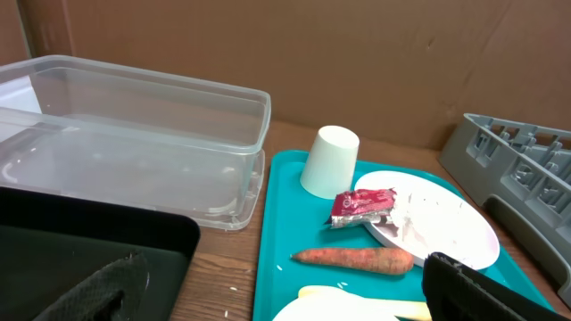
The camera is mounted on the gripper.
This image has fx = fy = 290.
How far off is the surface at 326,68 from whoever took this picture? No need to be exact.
It's about 22 inches away.
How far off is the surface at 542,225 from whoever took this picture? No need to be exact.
It's about 14 inches away.
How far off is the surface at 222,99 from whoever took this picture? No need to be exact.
It's about 17 inches away.
